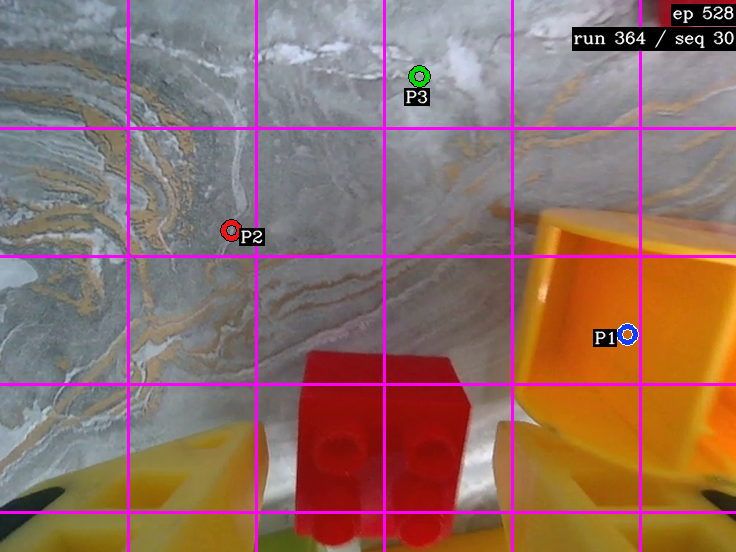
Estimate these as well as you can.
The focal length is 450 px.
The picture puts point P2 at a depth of 89 millimeters.
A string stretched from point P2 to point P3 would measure 46 millimeters.
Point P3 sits 83 millimeters from the camera.
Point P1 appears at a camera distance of 64 millimeters.
